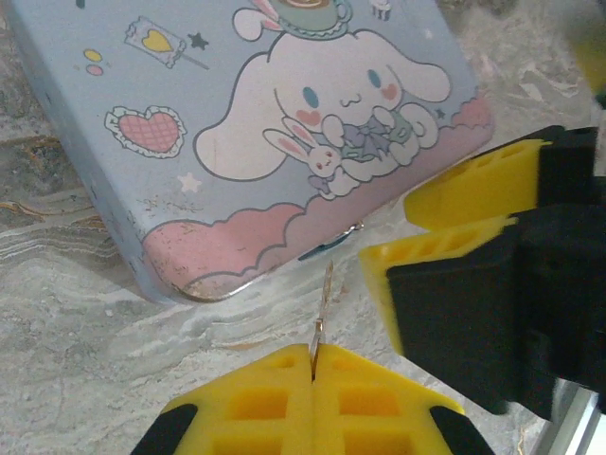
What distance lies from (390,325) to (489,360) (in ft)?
0.10

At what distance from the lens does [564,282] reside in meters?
0.09

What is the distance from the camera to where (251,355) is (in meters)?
0.17

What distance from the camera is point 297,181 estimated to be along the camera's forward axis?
0.12m

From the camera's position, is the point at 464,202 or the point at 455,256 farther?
the point at 464,202

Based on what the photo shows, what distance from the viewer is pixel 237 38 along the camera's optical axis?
121 mm

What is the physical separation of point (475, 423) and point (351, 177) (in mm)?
195

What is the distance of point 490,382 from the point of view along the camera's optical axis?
109 millimetres

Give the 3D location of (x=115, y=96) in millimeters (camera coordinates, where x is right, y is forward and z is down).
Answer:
(-52, 98, -35)

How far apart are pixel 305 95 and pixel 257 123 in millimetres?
23

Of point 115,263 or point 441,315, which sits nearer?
point 441,315

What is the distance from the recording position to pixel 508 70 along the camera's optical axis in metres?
0.36

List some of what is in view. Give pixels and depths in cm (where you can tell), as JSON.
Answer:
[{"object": "tin", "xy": [284, 114], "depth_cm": 12.3}, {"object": "thin key", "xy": [320, 320]}, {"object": "padlock", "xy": [319, 249]}]

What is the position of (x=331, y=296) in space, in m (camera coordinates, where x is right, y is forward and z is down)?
(0.013, 0.203, 0.037)

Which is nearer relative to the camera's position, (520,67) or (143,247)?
(143,247)

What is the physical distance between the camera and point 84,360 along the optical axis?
0.468ft

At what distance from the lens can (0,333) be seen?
5.22 inches
